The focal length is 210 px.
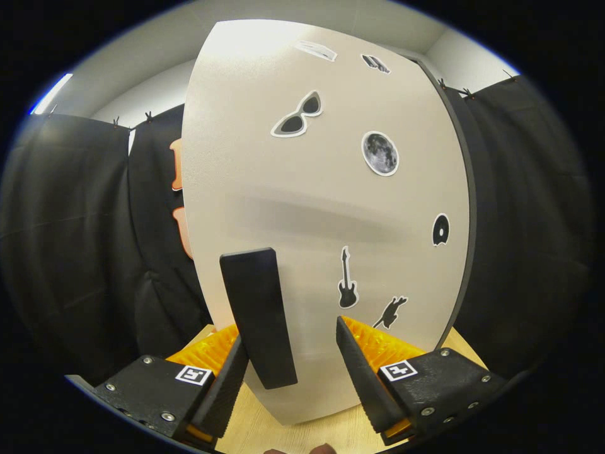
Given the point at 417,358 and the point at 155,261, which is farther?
the point at 155,261

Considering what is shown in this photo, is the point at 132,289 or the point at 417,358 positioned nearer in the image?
the point at 417,358

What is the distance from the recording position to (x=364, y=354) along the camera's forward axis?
0.090 m

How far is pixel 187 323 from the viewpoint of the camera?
82.3 cm

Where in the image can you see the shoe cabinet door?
(323, 209)

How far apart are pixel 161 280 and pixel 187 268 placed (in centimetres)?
18.7

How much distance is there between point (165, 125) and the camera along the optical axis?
76.4 centimetres

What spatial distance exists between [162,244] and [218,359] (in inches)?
37.11

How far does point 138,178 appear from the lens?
0.775 m

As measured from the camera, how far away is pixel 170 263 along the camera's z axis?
81.2 cm

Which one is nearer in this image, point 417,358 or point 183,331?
point 417,358

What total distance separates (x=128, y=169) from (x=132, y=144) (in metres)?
0.181

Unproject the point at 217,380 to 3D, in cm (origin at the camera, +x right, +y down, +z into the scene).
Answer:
(-3.8, 8.1, 6.3)

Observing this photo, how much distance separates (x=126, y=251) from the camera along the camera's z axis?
0.711m

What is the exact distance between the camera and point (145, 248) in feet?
2.591

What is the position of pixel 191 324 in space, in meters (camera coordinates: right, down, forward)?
(-0.560, 0.564, 0.826)

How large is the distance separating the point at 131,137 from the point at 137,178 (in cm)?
32.0

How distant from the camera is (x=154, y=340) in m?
0.691
